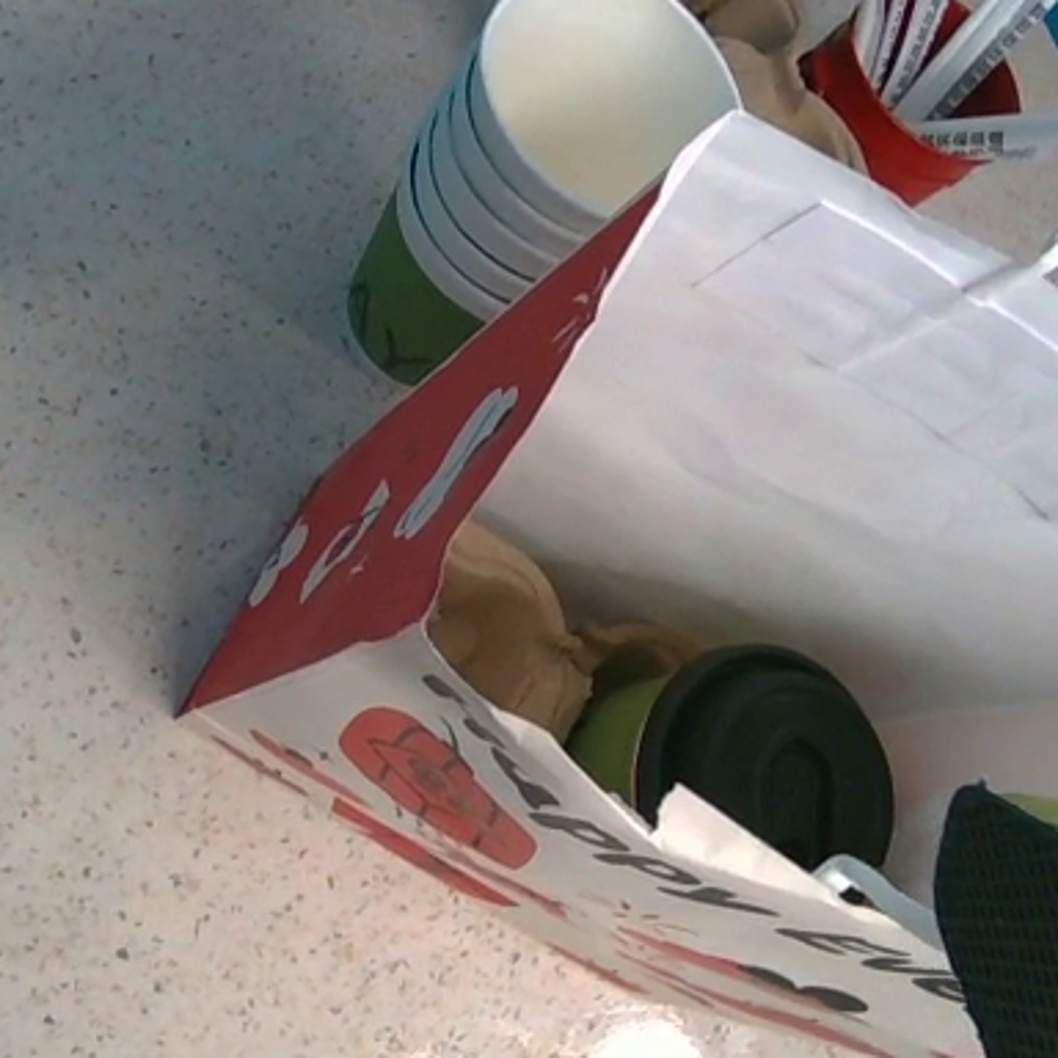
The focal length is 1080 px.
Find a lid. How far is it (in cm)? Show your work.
Position in the image: (750, 728)
Edge pixels: (652, 713), (891, 789)
Apparent span = sqrt((891 - 652)**2 + (789 - 713)**2) = 251 px
Actual span ~ 8.0 cm
Distance from the camera = focal length * actual span / apparent span = 1080 * 8.0 / 251 = 34.4 cm
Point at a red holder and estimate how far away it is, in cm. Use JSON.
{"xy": [905, 163], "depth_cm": 47.6}
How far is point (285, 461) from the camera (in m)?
0.421
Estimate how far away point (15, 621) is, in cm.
36.6
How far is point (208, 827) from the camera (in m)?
0.369
